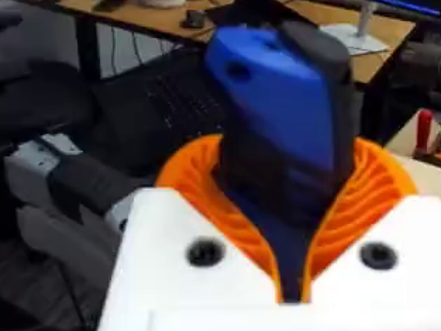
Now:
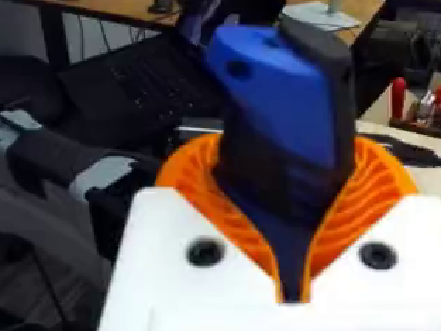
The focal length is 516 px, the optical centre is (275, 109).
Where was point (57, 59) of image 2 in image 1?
[89, 69]
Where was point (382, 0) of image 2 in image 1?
[412, 25]
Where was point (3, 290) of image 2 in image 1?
[24, 292]
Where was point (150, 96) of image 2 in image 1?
[179, 115]
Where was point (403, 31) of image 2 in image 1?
[431, 55]
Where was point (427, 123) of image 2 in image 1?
out of view
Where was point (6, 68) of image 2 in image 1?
[40, 73]
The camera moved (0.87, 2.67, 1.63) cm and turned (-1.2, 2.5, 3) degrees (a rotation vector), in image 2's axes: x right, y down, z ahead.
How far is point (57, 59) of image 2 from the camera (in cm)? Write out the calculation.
In image 1: (89, 69)
Lens distortion: small
Corrected for the turn = (89, 69) rotated by (1.2, -2.5, -3) degrees = (61, 68)
Disparity in y = 68 - 59 = 9 px, too small to triangulate
Depth ≈ 258.4 cm
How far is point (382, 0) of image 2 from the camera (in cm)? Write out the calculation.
In image 1: (412, 25)
Lens distortion: small
Corrected for the turn = (412, 25) rotated by (1.2, -2.5, -3) degrees = (384, 8)
Disparity in y = 8 - 0 = 8 px, too small to triangulate
Depth ≈ 193.7 cm
